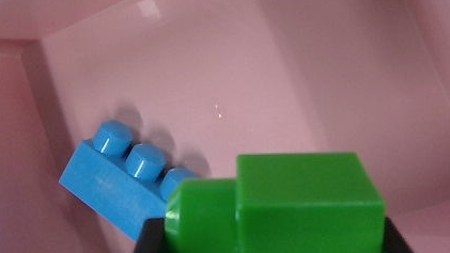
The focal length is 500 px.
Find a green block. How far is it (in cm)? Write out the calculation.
Position in the image: (290, 233)
Endpoints: (167, 235), (382, 235)
Size in pixels = 382 - 167 = 215 px
Actual size ≈ 5.8 cm
Depth = focal length * actual size / size in pixels = 500 * 5.8 / 215 = 13.5 cm
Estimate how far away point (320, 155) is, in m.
0.154
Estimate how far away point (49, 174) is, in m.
0.401
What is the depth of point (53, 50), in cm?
41.3
